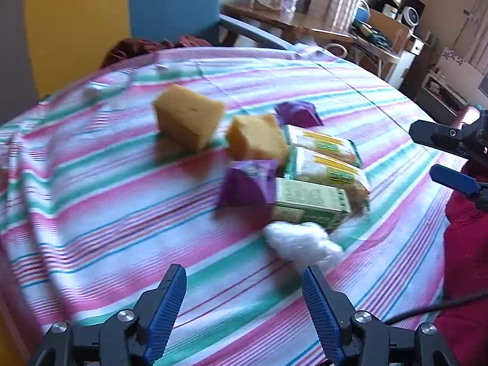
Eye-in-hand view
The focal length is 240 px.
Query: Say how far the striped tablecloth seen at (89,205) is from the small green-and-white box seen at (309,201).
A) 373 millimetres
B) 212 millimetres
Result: B
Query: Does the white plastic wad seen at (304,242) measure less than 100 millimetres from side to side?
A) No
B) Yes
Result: B
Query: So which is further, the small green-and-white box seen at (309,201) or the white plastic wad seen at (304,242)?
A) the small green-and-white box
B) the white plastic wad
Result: A
